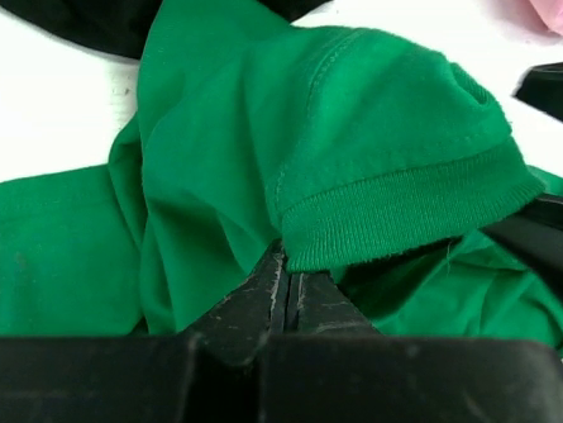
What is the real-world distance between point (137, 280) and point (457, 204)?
0.178 meters

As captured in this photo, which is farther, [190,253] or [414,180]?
[190,253]

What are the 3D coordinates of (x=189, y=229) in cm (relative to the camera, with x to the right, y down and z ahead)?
(-3.6, 0.7, 20.0)

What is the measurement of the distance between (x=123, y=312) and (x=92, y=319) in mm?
14

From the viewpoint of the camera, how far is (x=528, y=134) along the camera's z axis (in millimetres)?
342

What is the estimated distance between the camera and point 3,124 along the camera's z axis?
244 millimetres

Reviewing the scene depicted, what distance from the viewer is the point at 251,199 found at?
0.161 metres

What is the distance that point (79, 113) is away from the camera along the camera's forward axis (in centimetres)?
25.4

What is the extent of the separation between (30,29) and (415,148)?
21.6 centimetres

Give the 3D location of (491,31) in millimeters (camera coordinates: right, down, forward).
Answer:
(147, -126, 333)

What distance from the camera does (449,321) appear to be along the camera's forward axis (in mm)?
295

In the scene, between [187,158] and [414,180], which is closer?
[414,180]

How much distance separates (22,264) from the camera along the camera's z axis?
237 millimetres

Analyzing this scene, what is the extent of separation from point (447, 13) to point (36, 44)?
0.248 m

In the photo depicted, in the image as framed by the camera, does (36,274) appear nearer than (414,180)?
No

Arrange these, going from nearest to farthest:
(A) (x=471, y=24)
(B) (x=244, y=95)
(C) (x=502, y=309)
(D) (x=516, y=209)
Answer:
(D) (x=516, y=209)
(B) (x=244, y=95)
(C) (x=502, y=309)
(A) (x=471, y=24)

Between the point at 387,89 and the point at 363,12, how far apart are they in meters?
0.197

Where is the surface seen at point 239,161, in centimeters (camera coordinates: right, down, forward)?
(-1.3, -1.7, 16.5)

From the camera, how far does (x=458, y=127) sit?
0.382 ft

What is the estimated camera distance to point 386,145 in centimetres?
11.8

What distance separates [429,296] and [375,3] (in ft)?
0.610

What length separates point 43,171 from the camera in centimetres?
25.0

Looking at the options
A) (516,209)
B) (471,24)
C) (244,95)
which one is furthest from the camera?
(471,24)
